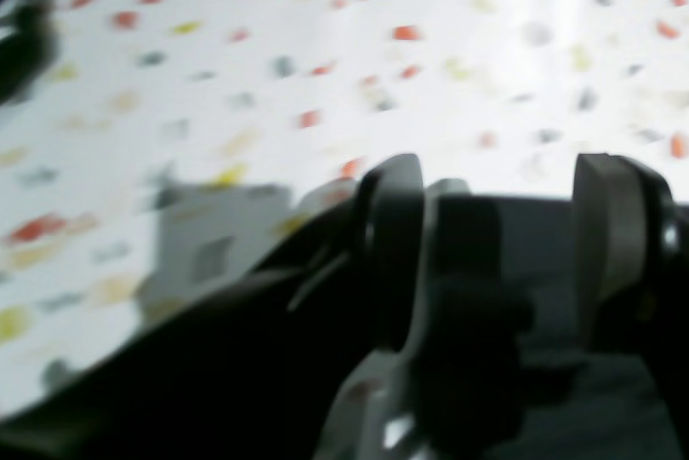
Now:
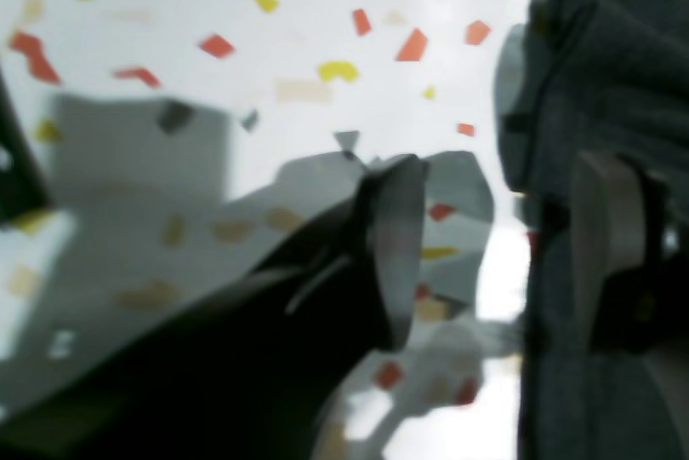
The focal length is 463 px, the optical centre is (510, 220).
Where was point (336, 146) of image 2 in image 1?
hidden
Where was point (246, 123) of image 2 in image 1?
hidden
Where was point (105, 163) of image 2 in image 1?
out of view
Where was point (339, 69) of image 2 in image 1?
hidden
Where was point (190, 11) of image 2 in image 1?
[94, 323]
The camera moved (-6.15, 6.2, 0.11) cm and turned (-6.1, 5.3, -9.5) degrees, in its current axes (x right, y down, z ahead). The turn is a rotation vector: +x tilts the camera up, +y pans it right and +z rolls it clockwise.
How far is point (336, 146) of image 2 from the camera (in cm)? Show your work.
Match in image 1: hidden, so can't triangulate
Estimated depth ≈ 15.8 cm
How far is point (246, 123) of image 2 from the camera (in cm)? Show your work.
Match in image 1: hidden, so can't triangulate
Estimated depth ≈ 15.1 cm
